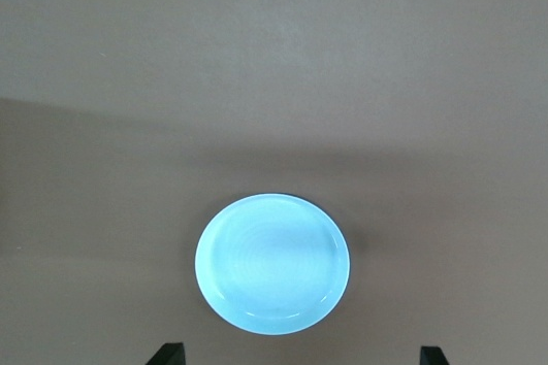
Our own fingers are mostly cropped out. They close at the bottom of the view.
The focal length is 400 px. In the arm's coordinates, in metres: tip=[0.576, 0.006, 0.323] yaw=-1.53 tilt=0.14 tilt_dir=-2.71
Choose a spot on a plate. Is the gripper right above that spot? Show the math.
Plate: at (271, 256)
Spot straight below the gripper: (305, 194)
Gap right in the picture ≈ -0.044 m
Gap up in the picture ≈ -0.077 m
Picture right, in the arm's axes = (cos(yaw), sin(yaw)) = (cos(-1.53), sin(-1.53)) = (0.041, -0.999)
Picture up, in the arm's axes = (-sin(yaw), cos(yaw)) = (0.999, 0.041)
Move = gap right × picture right + gap up × picture up = -0.044 × (0.041, -0.999) + (-0.077) × (0.999, 0.041) = (-0.079, 0.041) m
New position = tip + move = (0.576, 0.006) + (-0.079, 0.041) = (0.497, 0.047) m
Distance to move = √((-0.079)² + 0.041²) = 0.089 m
Lined up (within 0.02 m)? 0.089 ≥ 0.02, so no
